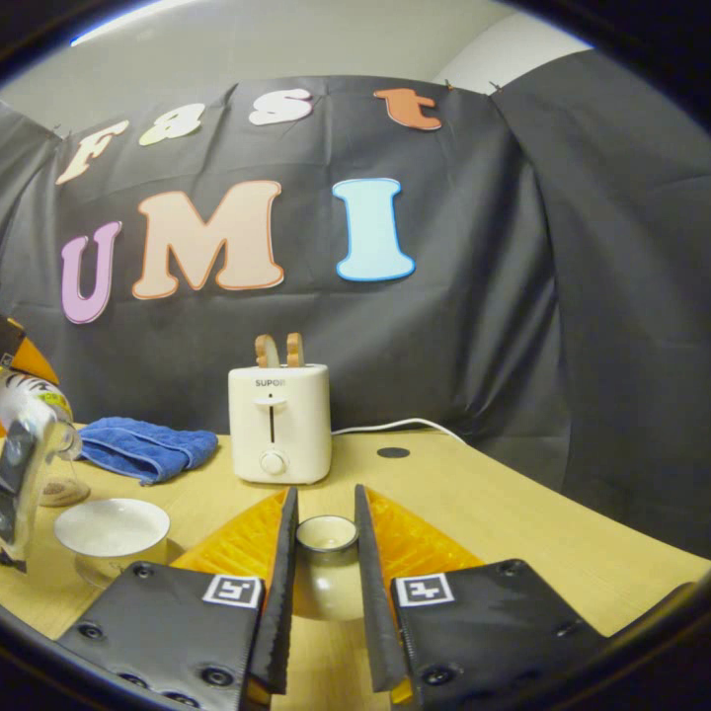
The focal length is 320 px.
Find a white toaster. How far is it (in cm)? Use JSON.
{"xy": [278, 423], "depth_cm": 42.0}
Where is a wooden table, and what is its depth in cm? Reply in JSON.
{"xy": [489, 514], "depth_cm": 29.1}
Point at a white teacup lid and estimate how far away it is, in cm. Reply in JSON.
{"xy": [328, 569], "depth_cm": 9.8}
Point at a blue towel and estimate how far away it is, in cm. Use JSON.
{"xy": [143, 447], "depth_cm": 43.0}
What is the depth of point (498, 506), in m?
0.31
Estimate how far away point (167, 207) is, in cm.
67.1
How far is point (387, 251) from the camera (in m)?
0.69
